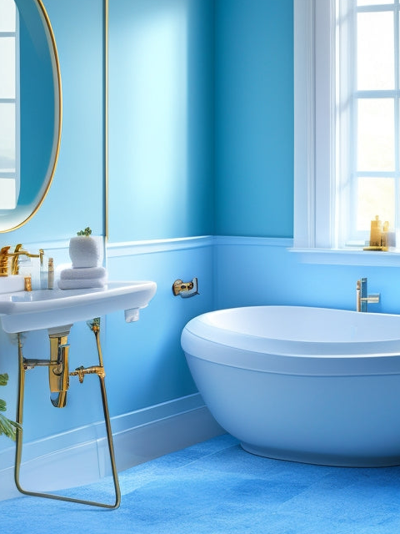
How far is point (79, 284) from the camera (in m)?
3.309
